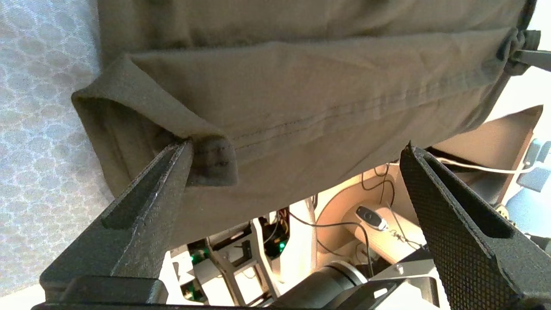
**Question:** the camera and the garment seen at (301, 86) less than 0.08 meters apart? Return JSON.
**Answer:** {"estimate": false}

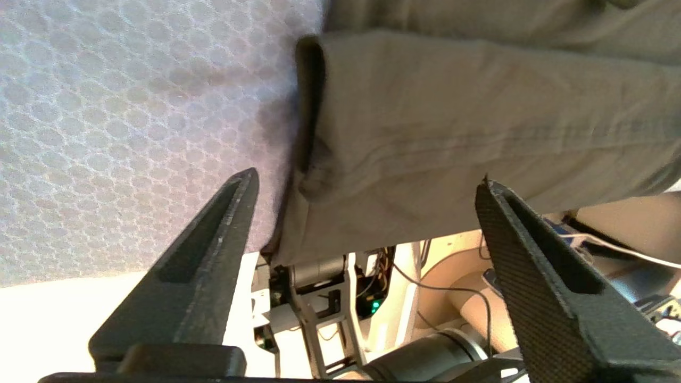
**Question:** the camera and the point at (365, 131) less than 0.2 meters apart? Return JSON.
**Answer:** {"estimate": true}

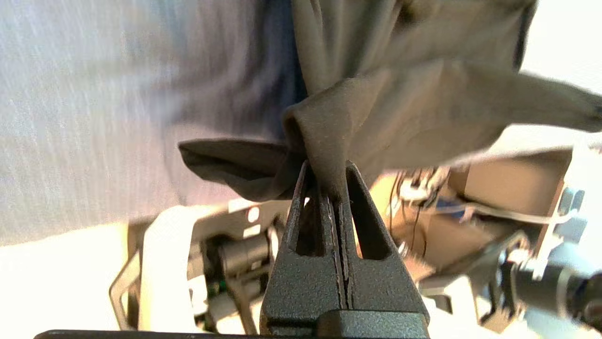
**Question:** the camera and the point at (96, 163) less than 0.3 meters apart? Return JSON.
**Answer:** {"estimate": true}

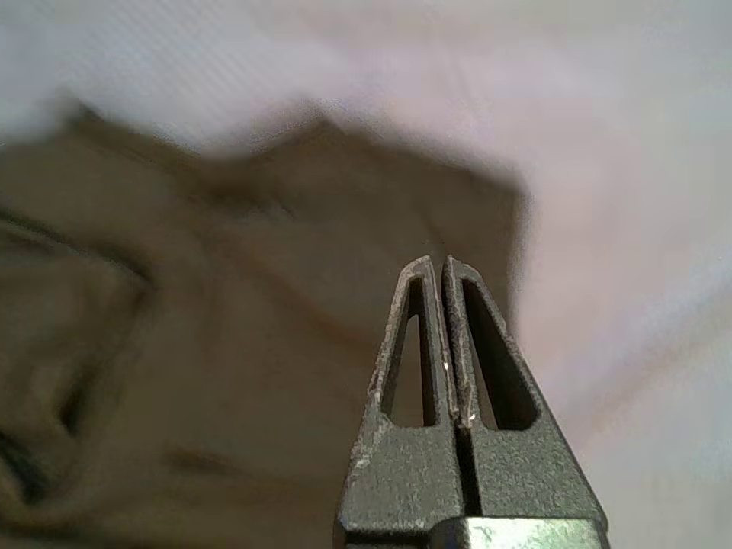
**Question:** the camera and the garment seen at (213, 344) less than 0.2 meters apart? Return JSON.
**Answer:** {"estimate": false}

